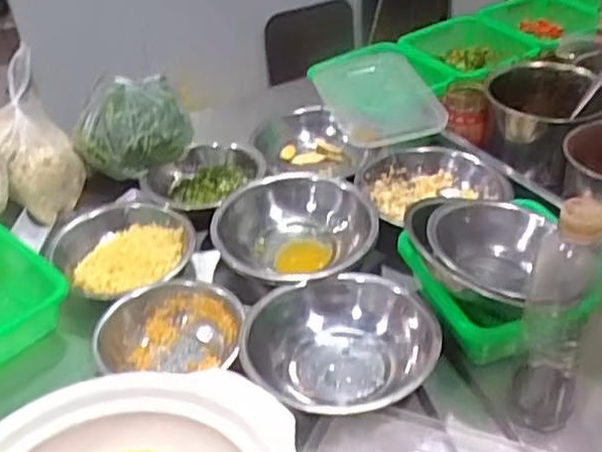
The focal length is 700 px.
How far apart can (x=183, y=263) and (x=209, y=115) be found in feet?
1.25

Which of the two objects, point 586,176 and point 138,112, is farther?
point 138,112

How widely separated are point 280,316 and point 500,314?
0.21 metres

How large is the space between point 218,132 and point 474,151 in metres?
0.43

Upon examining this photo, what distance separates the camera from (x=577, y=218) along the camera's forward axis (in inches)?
20.19

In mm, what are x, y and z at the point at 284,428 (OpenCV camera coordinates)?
(-14, 169, 586)

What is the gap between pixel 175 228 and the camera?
844 millimetres

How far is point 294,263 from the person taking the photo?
0.86 meters

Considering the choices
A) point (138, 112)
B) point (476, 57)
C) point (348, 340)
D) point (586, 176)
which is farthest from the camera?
point (476, 57)

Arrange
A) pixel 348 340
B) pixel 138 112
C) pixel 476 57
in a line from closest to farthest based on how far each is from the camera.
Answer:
pixel 348 340 < pixel 138 112 < pixel 476 57

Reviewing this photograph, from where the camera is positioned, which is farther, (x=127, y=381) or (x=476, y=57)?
(x=476, y=57)

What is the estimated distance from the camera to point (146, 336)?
0.73 meters

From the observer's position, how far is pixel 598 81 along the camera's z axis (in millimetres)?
975

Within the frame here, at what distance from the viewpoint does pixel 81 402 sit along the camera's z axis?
1.994 ft

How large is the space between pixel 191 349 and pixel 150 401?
0.13m

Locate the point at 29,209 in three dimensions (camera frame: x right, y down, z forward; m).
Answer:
(-0.351, -0.022, 0.901)

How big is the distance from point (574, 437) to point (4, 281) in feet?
2.01

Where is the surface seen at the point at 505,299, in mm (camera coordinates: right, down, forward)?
(185, 66, 636)

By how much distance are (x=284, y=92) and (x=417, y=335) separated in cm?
52.8

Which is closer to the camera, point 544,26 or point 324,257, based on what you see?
point 324,257

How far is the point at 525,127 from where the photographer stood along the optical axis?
922 millimetres

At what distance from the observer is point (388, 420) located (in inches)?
24.68

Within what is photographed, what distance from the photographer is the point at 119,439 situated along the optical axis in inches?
23.75
